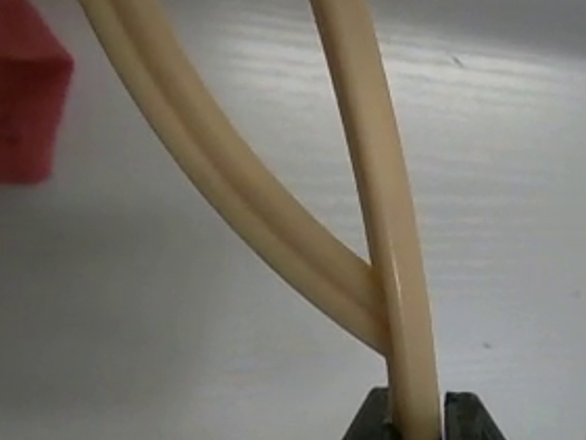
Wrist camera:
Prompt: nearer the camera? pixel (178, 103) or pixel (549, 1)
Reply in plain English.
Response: Of pixel (178, 103) and pixel (549, 1), the shallower in depth is pixel (178, 103).

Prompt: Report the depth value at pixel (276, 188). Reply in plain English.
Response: From the look of it, pixel (276, 188) is 12cm from the camera.

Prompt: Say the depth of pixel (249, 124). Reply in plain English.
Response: From the look of it, pixel (249, 124) is 28cm from the camera.

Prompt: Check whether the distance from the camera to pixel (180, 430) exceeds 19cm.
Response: yes

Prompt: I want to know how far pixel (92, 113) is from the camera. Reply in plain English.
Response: From where the picture was taken, pixel (92, 113) is about 27cm away.

